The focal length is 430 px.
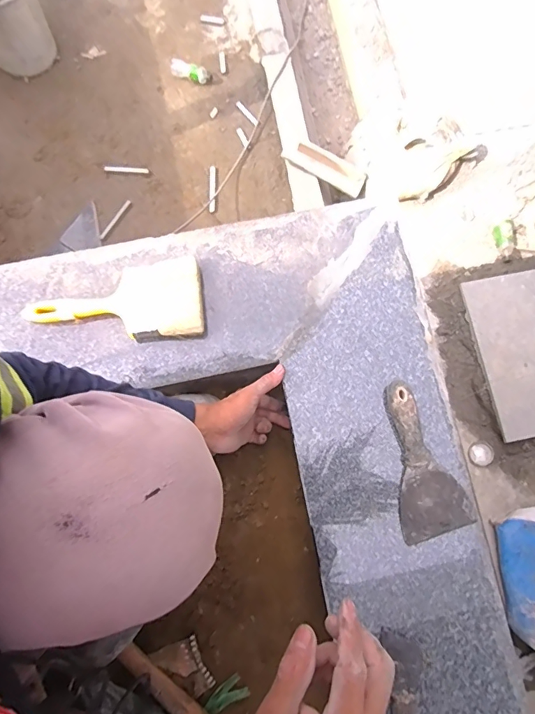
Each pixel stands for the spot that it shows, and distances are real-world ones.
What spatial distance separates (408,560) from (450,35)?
2354mm

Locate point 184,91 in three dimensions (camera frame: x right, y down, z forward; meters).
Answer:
(-0.348, -1.139, 2.023)

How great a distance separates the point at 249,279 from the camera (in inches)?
24.24

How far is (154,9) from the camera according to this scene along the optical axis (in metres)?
2.148

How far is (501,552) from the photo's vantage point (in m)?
1.350

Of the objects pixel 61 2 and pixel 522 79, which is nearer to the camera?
pixel 522 79

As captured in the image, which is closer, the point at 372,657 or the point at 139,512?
the point at 139,512

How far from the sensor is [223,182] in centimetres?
182.4

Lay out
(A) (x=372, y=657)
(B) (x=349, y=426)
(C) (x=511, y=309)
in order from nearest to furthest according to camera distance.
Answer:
(A) (x=372, y=657)
(B) (x=349, y=426)
(C) (x=511, y=309)

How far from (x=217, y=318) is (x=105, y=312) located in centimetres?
14.9

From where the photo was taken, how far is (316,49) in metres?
2.312

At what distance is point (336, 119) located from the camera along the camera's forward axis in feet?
7.141

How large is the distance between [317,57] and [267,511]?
7.957ft

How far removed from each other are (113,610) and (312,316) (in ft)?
1.476

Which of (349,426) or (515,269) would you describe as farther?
(515,269)

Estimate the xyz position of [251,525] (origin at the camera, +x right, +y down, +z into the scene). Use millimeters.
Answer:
(-22, 246, 612)

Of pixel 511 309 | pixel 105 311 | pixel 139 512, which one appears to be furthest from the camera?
pixel 511 309

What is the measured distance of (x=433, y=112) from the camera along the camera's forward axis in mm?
1754

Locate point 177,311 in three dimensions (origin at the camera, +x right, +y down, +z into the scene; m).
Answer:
(-0.114, -0.056, 0.580)

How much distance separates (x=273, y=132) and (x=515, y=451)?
5.406 feet

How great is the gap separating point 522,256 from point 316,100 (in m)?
1.252

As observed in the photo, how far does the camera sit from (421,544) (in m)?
0.505

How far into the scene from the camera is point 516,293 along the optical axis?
155.9 cm
